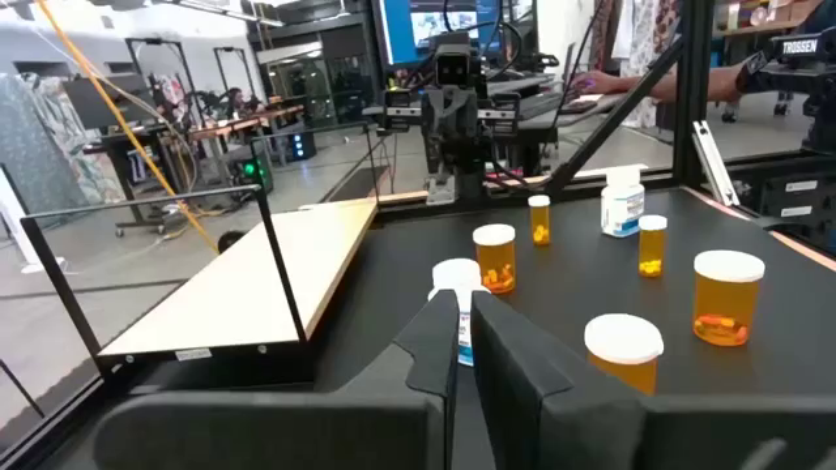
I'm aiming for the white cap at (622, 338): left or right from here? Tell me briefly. Pretty sure it's right.
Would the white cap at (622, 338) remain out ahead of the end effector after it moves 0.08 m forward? Yep.
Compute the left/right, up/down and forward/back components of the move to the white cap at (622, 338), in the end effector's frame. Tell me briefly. It's 0.115 m right, 0.093 m down and 0.130 m forward.
